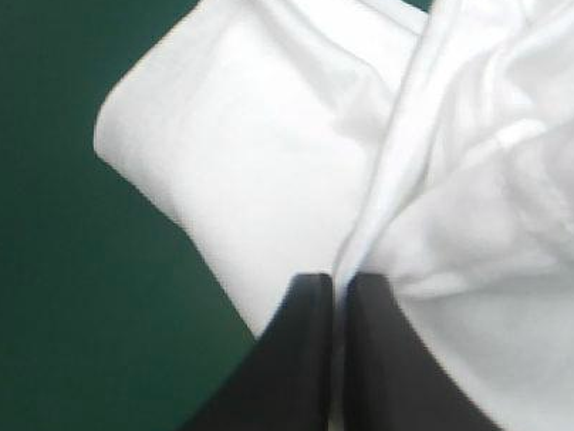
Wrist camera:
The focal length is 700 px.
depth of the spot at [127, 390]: 35.1 cm
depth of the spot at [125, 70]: 40.6 cm
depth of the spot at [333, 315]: 10.6 cm
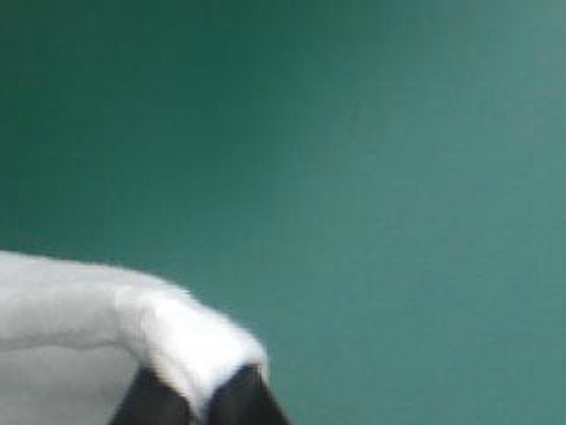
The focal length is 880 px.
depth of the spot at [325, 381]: 46.0 cm
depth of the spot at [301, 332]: 47.1 cm
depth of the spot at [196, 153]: 51.6 cm
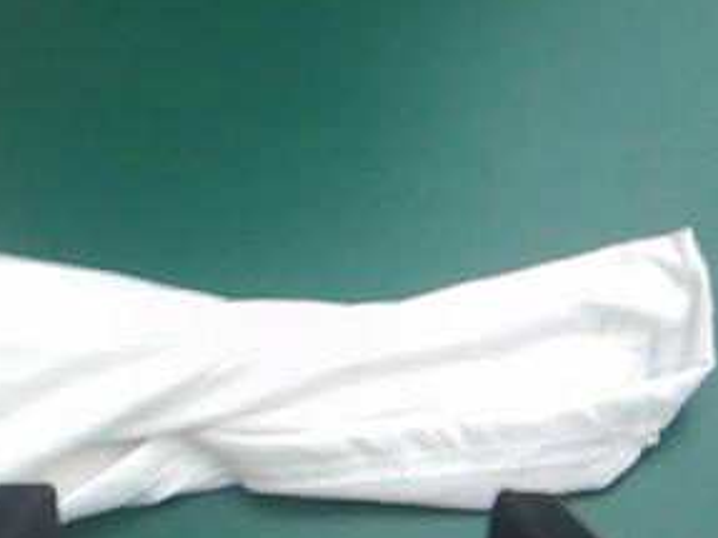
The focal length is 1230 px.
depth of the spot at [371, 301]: 41.7 cm
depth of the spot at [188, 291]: 42.4 cm
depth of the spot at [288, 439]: 38.7 cm
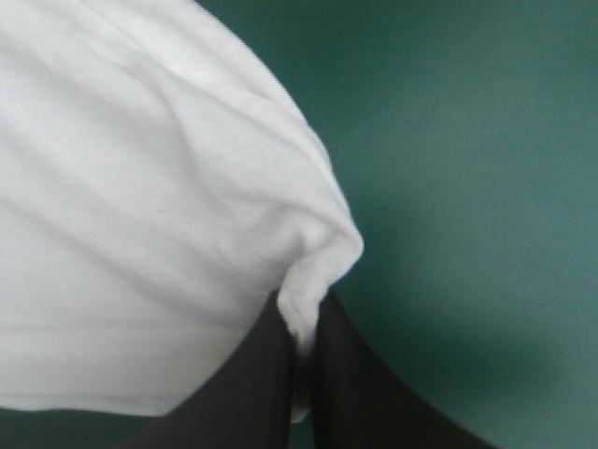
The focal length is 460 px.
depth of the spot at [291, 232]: 12.1 cm
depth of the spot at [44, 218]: 13.2 cm
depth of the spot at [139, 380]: 12.9 cm
